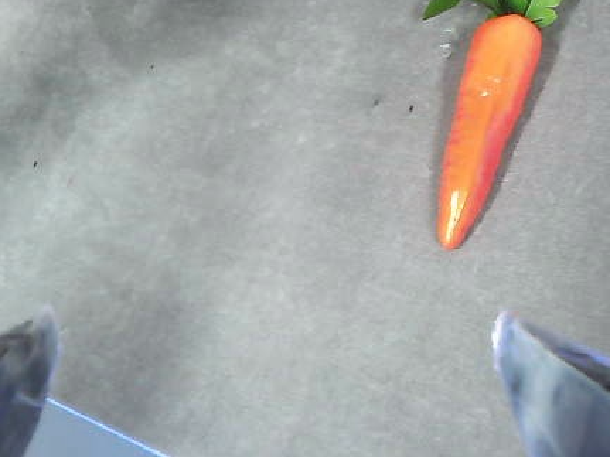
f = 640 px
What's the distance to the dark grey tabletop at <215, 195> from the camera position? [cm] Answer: Roughly 43.5 centimeters.
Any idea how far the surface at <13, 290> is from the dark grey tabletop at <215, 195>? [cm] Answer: Roughly 16.9 centimeters.
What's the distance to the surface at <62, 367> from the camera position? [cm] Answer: Roughly 42.7 centimeters.
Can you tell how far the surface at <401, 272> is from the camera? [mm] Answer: Roughly 375 millimeters.
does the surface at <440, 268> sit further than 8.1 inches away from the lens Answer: Yes.
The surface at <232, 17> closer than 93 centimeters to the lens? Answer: Yes.
